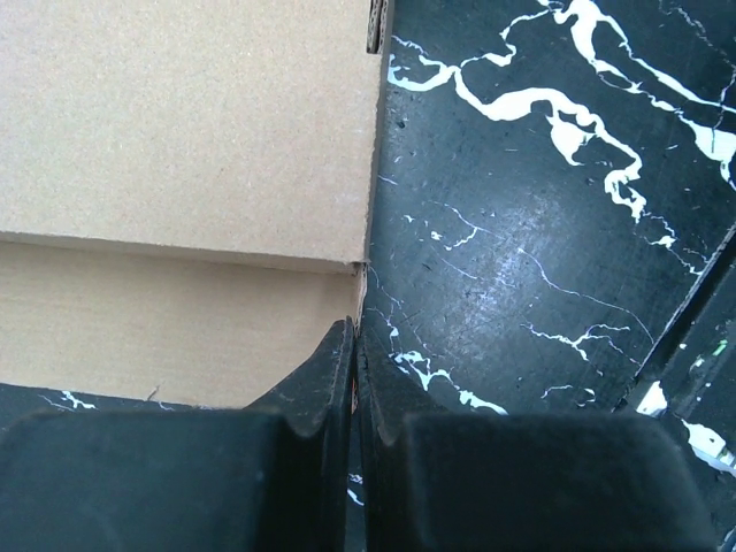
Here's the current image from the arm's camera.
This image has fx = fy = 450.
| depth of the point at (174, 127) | 12.9 centimetres. |
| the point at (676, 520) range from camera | 2.9 centimetres. |
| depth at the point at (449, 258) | 19.1 centimetres. |
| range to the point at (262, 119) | 12.8 centimetres. |
